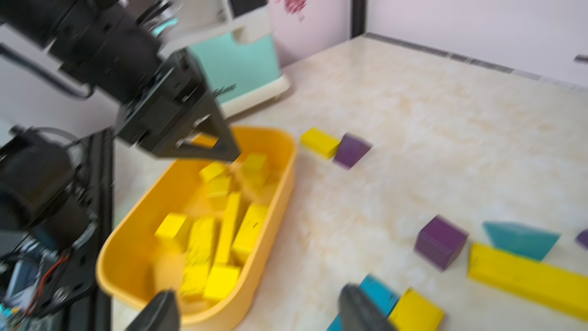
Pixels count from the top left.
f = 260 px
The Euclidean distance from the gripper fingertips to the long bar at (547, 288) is 26.4 centimetres.
